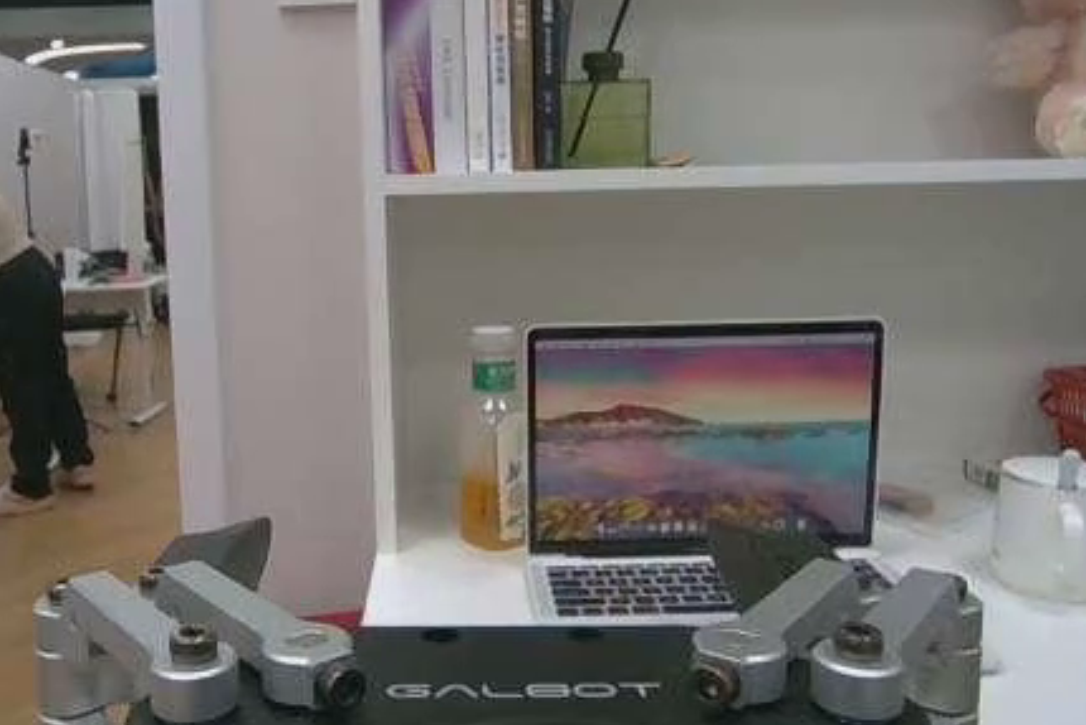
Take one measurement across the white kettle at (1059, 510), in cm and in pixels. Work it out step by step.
Physical span ≈ 11.1 cm
Edges: (1059, 458), (1059, 599)
Span in pixels = 599 − 458 = 141 px
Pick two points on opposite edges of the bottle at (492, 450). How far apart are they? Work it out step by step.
Physical span ≈ 20.3 cm
Edges: (492, 327), (492, 549)
Span in pixels = 549 − 327 = 222 px
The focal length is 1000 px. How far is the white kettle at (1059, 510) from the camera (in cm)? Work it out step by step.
Distance from the camera = focal length × physical span / span in pixels = 1000 × 11.1 / 141 = 78.7 cm
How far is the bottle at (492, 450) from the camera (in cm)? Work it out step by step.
Distance from the camera = focal length × physical span / span in pixels = 1000 × 20.3 / 222 = 91.4 cm
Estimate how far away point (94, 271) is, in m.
4.647
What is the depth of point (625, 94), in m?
0.966
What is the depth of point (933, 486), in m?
1.073
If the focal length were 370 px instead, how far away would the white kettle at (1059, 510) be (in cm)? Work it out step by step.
Distance from the camera = focal length × physical span / span in pixels = 370 × 11.1 / 141 = 29.1 cm
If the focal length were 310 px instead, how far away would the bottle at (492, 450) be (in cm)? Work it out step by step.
Distance from the camera = focal length × physical span / span in pixels = 310 × 20.3 / 222 = 28.3 cm
